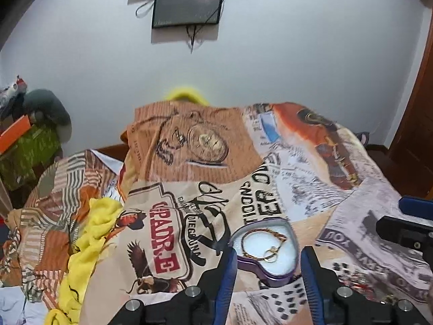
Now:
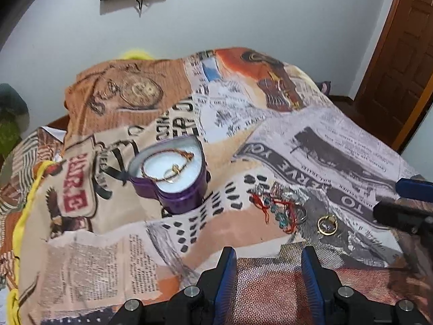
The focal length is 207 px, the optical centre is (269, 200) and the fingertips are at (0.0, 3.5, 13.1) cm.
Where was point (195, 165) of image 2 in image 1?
[288, 247]
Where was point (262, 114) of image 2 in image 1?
[333, 195]
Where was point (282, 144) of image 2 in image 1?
[355, 231]
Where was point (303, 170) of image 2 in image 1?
[371, 256]
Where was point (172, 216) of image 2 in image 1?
[269, 288]
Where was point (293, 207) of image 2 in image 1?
[366, 289]
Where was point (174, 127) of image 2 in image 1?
[257, 201]
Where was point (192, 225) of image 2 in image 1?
[289, 298]
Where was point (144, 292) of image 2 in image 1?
out of view
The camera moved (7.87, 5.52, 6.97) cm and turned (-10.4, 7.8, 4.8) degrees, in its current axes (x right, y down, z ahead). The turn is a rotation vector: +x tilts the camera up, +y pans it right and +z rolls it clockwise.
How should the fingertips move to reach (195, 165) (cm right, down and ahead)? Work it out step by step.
Same point in image 1: (288, 247)
Lens distortion: too large to triangulate
Depth by eye ~ 22.7 cm
Right of the camera ~ -8.7 cm
Down from the camera ~ -4.1 cm
From the fingertips = (right, down, depth) - fingertips = (-8.7, -4.1, 22.7) - (0.0, 3.5, 13.1) = (-8.7, -7.6, 9.6) cm
Between the fingers? no
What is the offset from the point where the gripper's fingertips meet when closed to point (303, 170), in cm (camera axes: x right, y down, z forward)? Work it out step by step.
Same point in image 1: (371, 256)
Lens distortion: too large to triangulate
Depth by eye ~ 23.7 cm
Right of the camera = (x - centre x) * depth / focal length = (303 - 269) * 23.7 / 207 = 3.9 cm
Down from the camera = (y - centre y) * depth / focal length = (170 - 200) * 23.7 / 207 = -3.4 cm
From the fingertips = (right, down, depth) - fingertips = (3.9, -3.4, 23.7) - (0.0, 3.5, 13.1) = (3.9, -6.9, 10.6) cm
Between the fingers? no
